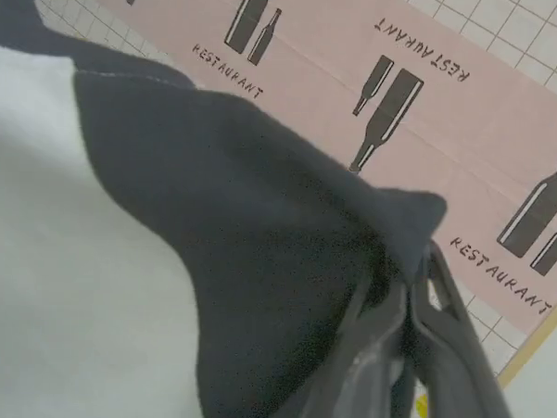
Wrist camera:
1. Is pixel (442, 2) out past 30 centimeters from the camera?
Yes
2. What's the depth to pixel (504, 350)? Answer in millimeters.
630 millimeters
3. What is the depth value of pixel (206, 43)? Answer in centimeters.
90.4 centimeters
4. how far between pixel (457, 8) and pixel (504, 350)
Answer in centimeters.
52.3 centimeters
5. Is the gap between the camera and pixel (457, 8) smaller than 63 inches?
Yes
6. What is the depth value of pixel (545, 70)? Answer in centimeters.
58.1 centimeters
